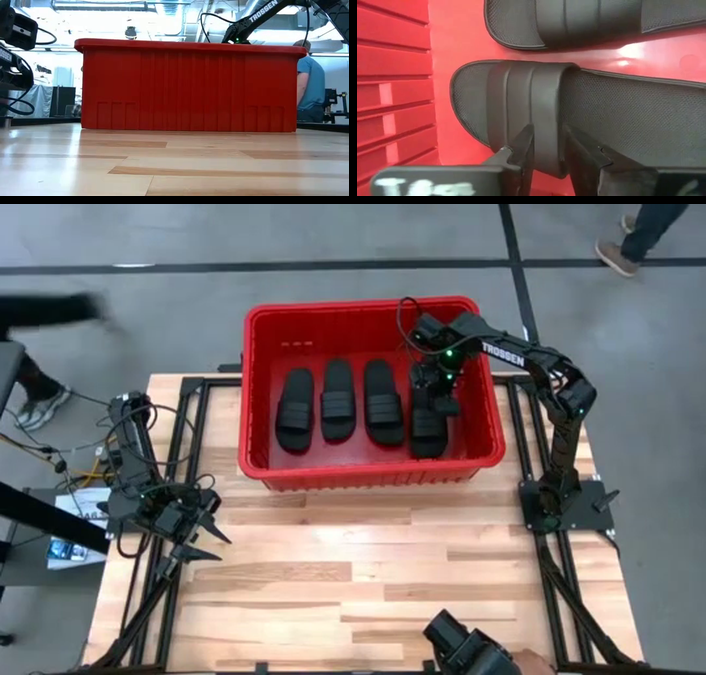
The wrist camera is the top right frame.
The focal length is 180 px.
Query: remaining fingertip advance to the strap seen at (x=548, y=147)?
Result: Approx. 0.9 inches.
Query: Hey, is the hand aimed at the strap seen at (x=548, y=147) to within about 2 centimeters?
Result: Nope.
